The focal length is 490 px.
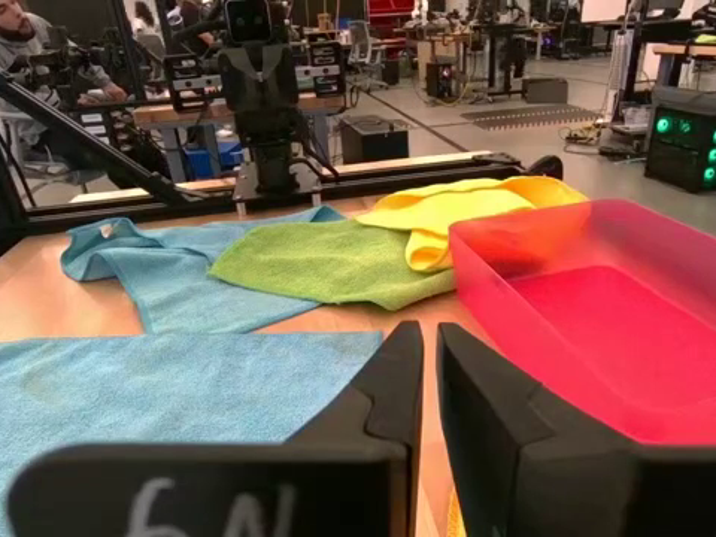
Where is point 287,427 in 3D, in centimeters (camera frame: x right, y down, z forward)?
(-4.4, 10.1, 31.0)

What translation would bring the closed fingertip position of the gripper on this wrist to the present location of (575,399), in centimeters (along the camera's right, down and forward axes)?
(11.3, 6.0, 17.3)

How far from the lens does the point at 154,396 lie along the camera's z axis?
349 mm

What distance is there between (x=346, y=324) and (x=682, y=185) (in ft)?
11.12

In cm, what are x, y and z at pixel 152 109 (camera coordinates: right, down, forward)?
(-76.0, -59.1, 184.6)

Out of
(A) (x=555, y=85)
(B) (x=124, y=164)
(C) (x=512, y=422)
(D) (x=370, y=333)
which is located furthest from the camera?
(A) (x=555, y=85)

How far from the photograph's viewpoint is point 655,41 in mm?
3321

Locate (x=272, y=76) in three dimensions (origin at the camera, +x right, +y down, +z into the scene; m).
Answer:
(-0.085, -0.192, 0.490)

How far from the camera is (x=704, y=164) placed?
2844mm

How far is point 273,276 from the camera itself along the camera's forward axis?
0.49 meters

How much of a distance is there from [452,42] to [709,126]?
9.288 ft

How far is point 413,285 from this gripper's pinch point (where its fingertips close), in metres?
0.33

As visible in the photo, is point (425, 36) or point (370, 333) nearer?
point (370, 333)

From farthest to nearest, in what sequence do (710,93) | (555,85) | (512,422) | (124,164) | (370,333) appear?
(555,85)
(710,93)
(124,164)
(370,333)
(512,422)

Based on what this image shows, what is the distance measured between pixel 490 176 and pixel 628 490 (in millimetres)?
744

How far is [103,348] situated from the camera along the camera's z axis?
41.0 centimetres

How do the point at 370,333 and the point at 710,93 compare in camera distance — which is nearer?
the point at 370,333

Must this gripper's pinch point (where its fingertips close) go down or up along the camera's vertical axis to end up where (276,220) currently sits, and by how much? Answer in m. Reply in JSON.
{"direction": "up", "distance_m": 0.082}

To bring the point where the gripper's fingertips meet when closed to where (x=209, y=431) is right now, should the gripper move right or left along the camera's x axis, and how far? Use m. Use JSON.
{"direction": "left", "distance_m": 0.111}

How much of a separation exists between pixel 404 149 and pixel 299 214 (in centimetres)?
178.3

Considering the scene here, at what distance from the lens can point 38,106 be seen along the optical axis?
62.8 cm

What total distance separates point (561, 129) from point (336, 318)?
4.15 m

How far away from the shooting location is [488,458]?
0.238ft

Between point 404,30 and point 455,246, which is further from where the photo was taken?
point 404,30

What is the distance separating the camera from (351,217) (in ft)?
2.11

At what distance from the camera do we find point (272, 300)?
0.46 meters

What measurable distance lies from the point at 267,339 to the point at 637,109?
12.798ft
